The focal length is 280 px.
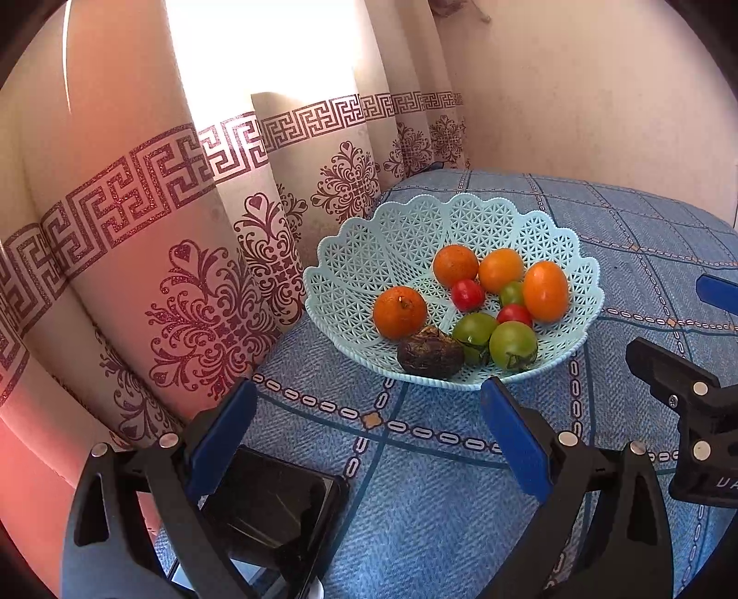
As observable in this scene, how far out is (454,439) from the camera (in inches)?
5.58

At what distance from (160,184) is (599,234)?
1.421 ft

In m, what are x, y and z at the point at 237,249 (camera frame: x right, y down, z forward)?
(-0.091, -0.038, 0.185)

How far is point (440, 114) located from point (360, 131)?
16.95 inches

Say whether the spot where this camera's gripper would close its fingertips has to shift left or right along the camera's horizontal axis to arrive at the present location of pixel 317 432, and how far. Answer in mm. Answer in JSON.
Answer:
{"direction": "left", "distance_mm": 30}

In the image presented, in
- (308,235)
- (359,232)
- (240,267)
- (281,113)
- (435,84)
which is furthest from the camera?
(435,84)

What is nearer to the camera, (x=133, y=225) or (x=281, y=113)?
(x=133, y=225)

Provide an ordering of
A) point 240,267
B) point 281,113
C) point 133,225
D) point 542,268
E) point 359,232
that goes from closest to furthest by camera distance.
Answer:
point 133,225
point 542,268
point 240,267
point 359,232
point 281,113

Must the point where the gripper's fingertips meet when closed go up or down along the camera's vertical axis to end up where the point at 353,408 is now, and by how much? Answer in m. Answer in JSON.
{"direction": "down", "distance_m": 0.032}

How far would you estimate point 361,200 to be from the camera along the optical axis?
0.416m

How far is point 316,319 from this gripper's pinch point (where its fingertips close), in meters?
0.048

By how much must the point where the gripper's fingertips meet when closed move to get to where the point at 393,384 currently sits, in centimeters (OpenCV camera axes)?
(1.8, 1.9, 5.0)

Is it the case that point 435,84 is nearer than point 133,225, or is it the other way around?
point 133,225

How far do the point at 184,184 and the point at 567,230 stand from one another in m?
0.277

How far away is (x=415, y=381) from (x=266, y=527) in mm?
114

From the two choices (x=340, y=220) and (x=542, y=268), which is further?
(x=340, y=220)

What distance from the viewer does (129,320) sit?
0.459ft

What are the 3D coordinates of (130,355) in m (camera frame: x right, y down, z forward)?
(-0.165, 0.037, 0.145)

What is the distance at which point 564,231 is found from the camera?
0.615 ft

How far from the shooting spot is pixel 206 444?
67mm

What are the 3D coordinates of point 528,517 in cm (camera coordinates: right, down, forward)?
(8.1, 10.8, 9.4)

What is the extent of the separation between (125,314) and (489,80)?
121.9 centimetres

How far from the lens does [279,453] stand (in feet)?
0.509

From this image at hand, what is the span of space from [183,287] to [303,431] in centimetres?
12.2

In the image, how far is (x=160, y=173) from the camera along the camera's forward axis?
0.120m

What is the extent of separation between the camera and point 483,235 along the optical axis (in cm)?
25.6

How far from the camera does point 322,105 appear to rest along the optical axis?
1.044 feet
